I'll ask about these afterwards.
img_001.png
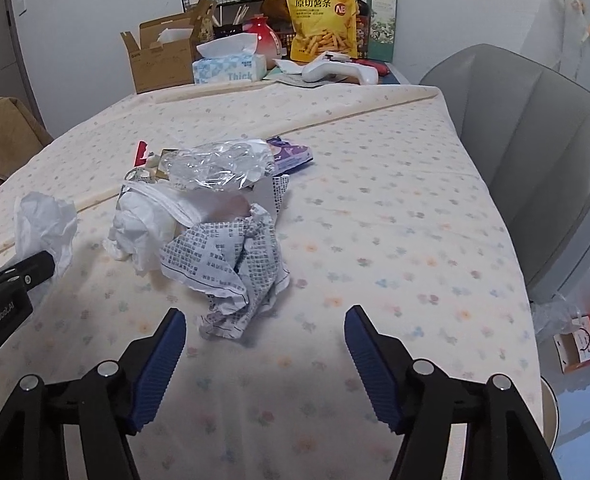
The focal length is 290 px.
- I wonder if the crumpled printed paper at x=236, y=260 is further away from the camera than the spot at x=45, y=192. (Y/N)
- N
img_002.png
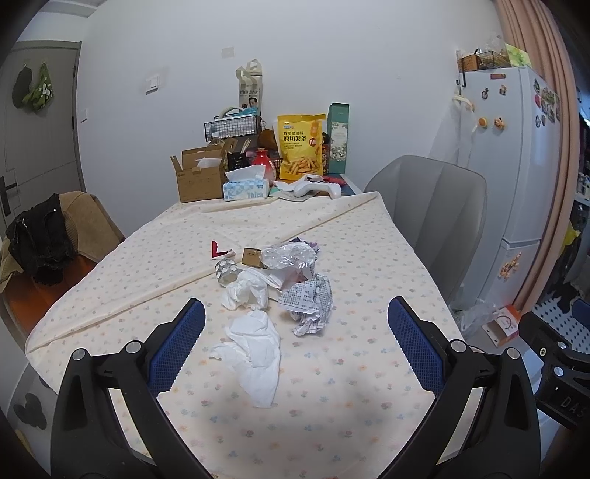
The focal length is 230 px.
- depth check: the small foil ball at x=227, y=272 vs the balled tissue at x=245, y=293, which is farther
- the small foil ball
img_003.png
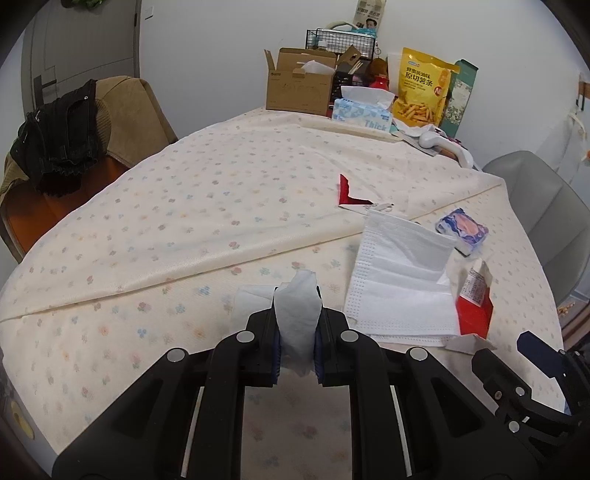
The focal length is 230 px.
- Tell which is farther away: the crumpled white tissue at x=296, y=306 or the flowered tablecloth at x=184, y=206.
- the flowered tablecloth
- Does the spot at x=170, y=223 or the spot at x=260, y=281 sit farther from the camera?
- the spot at x=170, y=223
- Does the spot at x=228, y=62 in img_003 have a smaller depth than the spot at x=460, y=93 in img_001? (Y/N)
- N
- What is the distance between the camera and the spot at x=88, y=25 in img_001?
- about 80.0 cm
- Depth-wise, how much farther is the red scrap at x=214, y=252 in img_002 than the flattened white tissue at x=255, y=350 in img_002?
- about 20.1 cm
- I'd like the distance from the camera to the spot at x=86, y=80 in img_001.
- about 100.9 cm
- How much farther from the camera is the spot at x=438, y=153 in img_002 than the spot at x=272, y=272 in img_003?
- 88.0 cm
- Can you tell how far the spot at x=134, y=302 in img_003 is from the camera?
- about 13.4 cm
